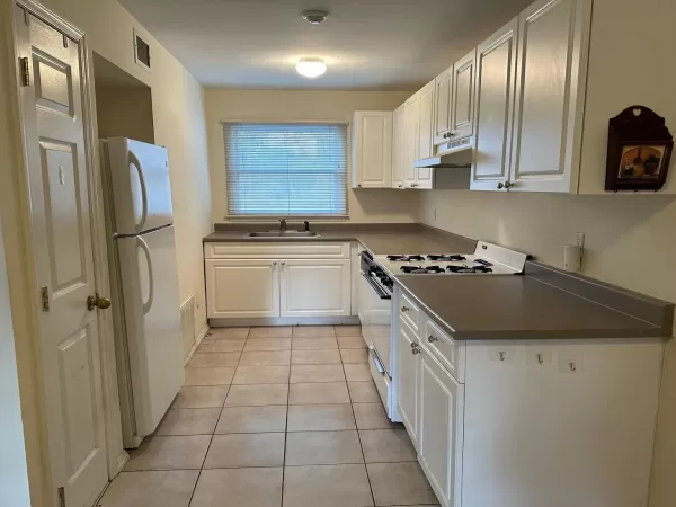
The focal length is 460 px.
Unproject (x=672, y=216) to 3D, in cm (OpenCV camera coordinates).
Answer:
(112, -12, 154)

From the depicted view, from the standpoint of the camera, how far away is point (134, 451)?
8.13 feet

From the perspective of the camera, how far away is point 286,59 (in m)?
3.50

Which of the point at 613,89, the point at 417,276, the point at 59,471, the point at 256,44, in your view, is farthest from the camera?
the point at 256,44

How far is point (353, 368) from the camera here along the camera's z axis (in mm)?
3554

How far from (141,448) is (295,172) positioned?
10.2 ft

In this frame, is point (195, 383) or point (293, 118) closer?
point (195, 383)

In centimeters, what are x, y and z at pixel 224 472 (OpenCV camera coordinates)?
(-56, 109, 229)

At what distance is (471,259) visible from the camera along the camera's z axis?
10.1ft

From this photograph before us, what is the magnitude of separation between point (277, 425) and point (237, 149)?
9.88 feet

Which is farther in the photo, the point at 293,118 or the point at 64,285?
the point at 293,118

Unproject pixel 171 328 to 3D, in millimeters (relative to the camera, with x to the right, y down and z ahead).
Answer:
(-1032, 465, 2851)

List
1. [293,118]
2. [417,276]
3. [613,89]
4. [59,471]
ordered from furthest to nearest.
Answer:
1. [293,118]
2. [417,276]
3. [59,471]
4. [613,89]

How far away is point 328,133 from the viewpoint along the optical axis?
483 cm

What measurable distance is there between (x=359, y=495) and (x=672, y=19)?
2174 mm

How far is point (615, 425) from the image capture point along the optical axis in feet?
5.33

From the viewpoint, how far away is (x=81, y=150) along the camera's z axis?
200 cm

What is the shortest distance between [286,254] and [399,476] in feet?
8.44

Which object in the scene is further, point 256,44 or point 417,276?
point 256,44

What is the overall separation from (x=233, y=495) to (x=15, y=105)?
1.81 metres

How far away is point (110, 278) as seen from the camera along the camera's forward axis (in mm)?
2322

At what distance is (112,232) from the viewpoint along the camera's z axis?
7.47ft

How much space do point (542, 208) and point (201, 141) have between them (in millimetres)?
3169
